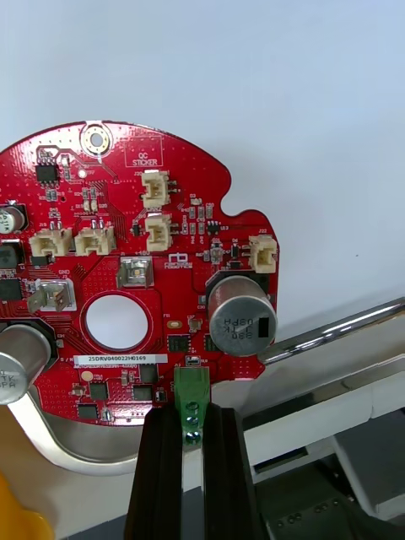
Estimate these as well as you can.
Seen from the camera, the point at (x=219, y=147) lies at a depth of 14.8 cm.
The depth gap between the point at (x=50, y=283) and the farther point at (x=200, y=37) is 3.3 cm.
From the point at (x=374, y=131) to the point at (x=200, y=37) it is 9.4 cm.
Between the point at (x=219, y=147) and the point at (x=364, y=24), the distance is 8.2 cm.
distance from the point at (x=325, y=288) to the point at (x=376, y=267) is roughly 3.3 cm
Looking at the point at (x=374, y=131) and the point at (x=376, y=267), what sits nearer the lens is the point at (x=374, y=131).
